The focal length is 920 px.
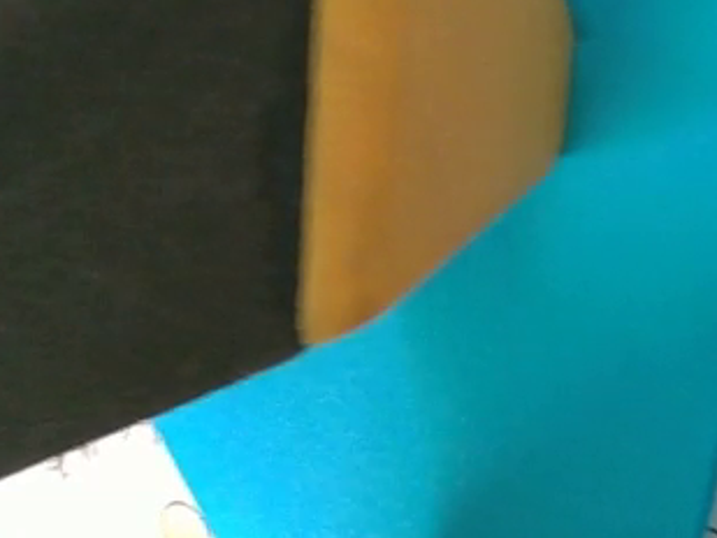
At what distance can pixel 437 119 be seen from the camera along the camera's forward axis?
6.3 centimetres

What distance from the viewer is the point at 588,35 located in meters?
0.09

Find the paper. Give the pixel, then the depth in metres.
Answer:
[616, 284], 0.086 metres

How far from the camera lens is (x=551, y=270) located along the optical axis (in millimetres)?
89

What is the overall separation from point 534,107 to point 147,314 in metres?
0.04

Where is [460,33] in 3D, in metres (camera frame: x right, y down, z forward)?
(0.007, -0.016, 0.065)

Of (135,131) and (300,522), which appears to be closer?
(135,131)

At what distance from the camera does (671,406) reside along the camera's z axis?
85 millimetres

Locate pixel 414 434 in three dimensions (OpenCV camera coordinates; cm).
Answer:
(0.6, 1.8, 10.0)

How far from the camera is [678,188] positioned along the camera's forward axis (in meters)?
0.08

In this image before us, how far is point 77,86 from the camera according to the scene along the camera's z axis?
2.02 inches

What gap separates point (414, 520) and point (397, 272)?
0.05 meters

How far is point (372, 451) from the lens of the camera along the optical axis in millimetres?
103

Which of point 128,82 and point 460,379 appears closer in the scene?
point 128,82

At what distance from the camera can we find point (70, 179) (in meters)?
0.05

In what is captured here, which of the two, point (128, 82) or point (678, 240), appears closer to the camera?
point (128, 82)
